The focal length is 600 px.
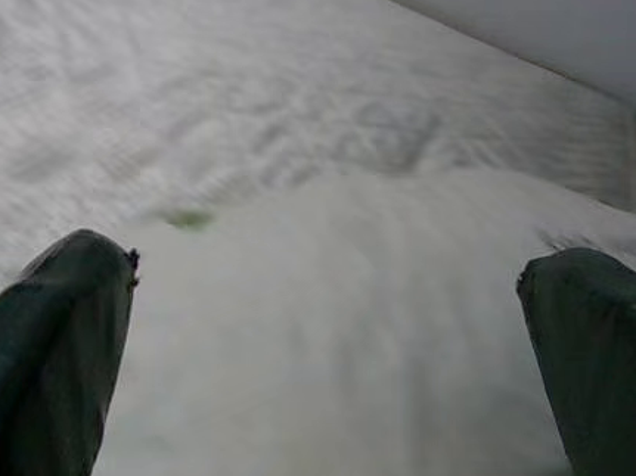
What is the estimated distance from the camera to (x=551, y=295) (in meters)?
0.10

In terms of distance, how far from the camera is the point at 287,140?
0.77m

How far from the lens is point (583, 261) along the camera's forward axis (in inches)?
3.65

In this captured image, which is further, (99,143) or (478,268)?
(99,143)

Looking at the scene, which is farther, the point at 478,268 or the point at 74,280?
the point at 478,268

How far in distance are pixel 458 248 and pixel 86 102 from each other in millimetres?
493

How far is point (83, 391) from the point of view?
7.6 centimetres

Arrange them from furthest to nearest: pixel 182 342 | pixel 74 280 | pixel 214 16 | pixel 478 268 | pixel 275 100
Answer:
pixel 214 16 > pixel 275 100 > pixel 478 268 > pixel 182 342 > pixel 74 280

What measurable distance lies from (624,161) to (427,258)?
786mm

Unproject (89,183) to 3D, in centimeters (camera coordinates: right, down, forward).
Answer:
(-22.9, -5.5, 58.8)

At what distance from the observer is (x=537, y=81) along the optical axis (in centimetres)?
119.1

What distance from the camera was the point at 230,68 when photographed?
86.3 centimetres

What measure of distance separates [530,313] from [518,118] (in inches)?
39.28

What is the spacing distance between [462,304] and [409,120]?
0.59 meters

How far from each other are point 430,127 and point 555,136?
25.0cm

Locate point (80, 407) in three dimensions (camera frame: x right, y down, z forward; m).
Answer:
(-0.030, 0.022, 0.075)

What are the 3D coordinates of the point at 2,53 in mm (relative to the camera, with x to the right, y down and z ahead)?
(-388, -227, 713)

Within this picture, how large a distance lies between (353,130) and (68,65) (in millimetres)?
383

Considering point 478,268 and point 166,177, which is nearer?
point 478,268

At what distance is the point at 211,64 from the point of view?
2.800 feet

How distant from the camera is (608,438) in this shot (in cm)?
8.2

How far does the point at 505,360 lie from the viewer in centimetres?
34.3

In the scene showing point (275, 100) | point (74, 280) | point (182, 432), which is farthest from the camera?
point (275, 100)
